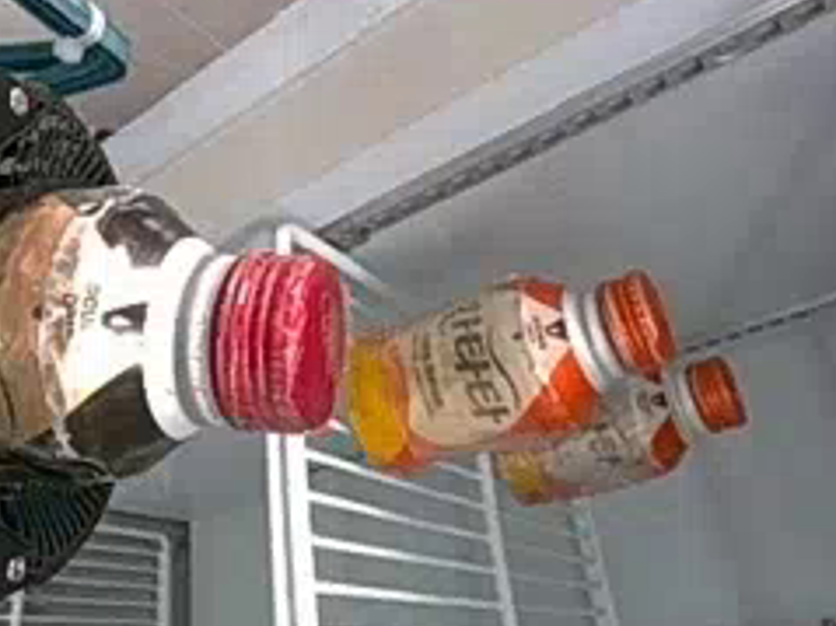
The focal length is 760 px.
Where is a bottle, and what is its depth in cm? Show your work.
Location: (487, 375)
Edges: (351, 420), (666, 315)
Size in pixels = √((666 − 351)² + (420 − 315)²) = 332 px
Real size ≈ 13.1 cm
Distance from the camera = focal length × real size ÷ size in pixels = 760 × 13.1 ÷ 332 = 30.0 cm
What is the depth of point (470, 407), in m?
0.29
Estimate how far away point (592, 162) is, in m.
0.34
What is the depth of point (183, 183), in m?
0.33
